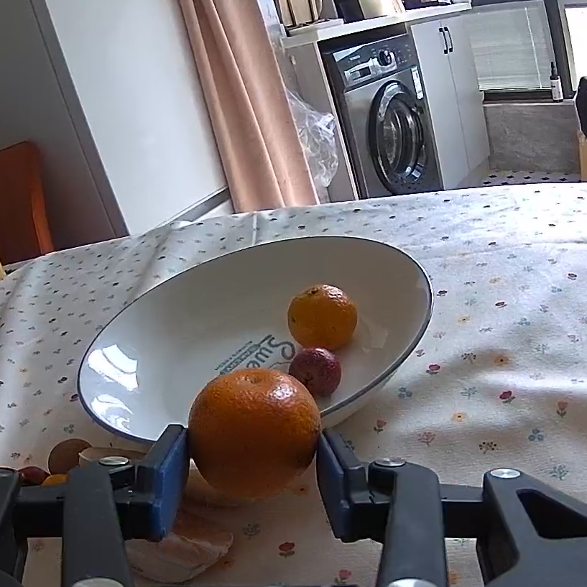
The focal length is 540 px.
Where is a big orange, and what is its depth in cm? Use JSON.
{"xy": [253, 423], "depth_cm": 13.1}
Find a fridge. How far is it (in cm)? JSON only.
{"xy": [66, 21], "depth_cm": 97.4}
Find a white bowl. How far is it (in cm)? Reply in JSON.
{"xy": [218, 319], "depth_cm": 37.3}
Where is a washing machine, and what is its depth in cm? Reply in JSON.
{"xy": [377, 89], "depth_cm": 178.0}
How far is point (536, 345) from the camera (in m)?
0.265
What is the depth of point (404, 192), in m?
1.954
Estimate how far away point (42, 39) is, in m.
0.998
